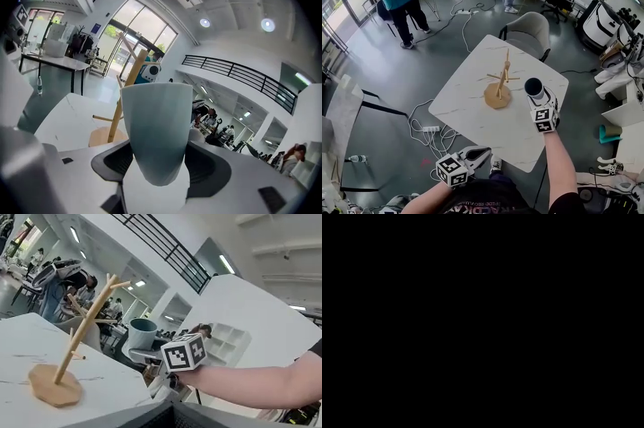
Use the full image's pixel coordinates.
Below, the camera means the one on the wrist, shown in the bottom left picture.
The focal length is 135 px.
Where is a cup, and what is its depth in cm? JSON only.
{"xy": [143, 332], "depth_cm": 34.7}
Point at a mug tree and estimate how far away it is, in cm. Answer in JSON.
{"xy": [84, 332], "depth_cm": 29.9}
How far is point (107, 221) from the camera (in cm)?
259.3
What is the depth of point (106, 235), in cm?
273.6
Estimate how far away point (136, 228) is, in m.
2.986
